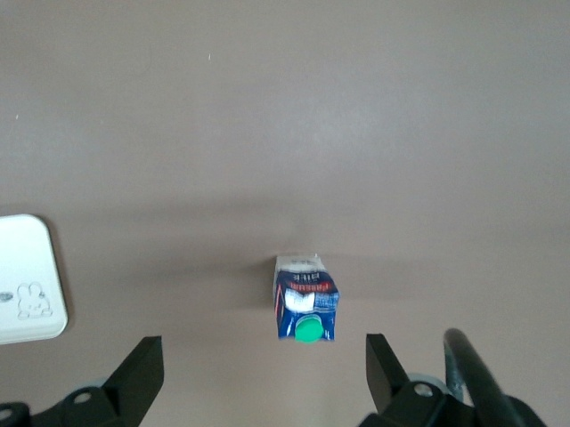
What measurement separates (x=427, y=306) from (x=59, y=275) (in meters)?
0.65

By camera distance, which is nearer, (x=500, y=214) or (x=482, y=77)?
(x=482, y=77)

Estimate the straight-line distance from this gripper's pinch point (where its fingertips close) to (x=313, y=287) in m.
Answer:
0.27

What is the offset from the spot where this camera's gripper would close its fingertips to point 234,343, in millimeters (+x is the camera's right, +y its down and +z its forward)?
(-85, 175, 460)

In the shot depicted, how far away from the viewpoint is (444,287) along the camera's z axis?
61.4 cm

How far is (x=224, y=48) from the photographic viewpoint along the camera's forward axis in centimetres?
54.0

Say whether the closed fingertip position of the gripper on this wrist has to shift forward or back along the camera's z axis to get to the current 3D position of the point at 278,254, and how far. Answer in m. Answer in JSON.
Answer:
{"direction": "forward", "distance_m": 0.434}

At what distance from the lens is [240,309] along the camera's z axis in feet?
2.01

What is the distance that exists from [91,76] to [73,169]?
154 mm

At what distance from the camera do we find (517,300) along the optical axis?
24.48 inches

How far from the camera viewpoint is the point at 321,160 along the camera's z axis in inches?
22.55

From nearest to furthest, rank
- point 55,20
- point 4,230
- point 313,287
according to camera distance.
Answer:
point 313,287 → point 55,20 → point 4,230

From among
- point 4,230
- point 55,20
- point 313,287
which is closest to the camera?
point 313,287

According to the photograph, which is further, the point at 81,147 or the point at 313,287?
the point at 81,147

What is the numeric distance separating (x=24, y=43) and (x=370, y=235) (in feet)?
2.08

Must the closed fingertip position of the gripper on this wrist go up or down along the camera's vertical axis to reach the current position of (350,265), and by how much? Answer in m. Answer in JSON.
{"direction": "down", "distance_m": 0.029}

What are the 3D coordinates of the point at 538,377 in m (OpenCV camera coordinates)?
(0.477, 0.310, 0.649)

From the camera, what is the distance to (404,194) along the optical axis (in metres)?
0.58

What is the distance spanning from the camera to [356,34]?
1.774 feet

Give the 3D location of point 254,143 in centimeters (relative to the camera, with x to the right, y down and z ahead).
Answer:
(-5.4, -11.7, 56.6)

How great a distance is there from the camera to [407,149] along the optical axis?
573 millimetres

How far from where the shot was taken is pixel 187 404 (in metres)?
0.64

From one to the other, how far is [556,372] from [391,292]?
1.191ft

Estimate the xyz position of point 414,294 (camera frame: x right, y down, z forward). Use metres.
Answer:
(0.228, 0.142, 0.615)

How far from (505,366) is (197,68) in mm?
765

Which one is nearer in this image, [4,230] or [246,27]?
[246,27]

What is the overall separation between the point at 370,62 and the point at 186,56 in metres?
0.29
